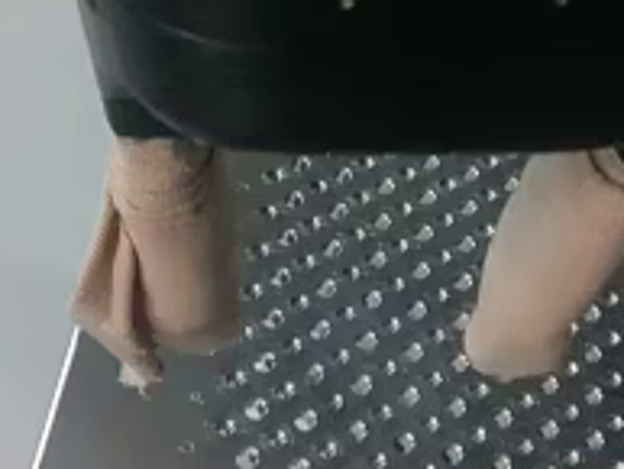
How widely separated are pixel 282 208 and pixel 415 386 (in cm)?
9.6

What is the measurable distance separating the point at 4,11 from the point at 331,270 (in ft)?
0.64

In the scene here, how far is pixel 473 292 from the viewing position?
430mm

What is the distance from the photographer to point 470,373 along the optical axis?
0.41 m

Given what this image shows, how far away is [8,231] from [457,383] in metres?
0.19

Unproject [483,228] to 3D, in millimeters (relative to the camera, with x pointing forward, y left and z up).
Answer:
(452, -79, 3)

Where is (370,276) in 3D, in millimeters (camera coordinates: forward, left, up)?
(420, -25, -18)

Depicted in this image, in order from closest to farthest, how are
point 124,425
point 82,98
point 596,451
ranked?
point 124,425
point 596,451
point 82,98

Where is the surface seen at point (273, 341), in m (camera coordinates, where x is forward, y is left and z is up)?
(0.393, 0.016, -0.043)

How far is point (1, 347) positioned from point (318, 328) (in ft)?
0.41

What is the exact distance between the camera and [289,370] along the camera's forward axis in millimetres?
388

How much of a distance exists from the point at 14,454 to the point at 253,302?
10.9 centimetres

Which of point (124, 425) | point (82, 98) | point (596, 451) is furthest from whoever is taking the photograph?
point (82, 98)

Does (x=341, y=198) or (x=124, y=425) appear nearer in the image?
(x=124, y=425)

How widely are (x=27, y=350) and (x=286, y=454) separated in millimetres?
105

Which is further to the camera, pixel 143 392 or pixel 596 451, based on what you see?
pixel 596 451

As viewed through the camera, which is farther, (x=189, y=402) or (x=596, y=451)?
(x=596, y=451)

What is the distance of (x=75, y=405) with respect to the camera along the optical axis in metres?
0.36

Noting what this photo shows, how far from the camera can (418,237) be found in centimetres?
44.0

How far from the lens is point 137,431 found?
362 millimetres

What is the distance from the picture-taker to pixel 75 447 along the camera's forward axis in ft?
1.16

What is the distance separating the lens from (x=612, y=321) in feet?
1.45

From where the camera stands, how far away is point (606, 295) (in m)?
0.45
